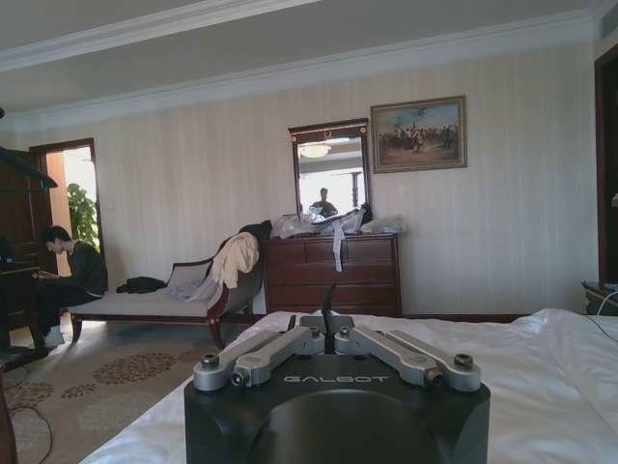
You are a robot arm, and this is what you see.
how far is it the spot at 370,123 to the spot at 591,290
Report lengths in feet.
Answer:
7.1 ft.
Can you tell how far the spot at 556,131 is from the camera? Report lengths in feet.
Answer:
10.1 ft.
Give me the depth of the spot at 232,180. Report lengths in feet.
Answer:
12.8 ft.
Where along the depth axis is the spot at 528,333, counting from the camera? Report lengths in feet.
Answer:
4.5 ft.
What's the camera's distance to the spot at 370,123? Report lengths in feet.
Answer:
11.4 ft.
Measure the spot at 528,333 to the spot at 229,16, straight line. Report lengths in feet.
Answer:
8.9 ft.
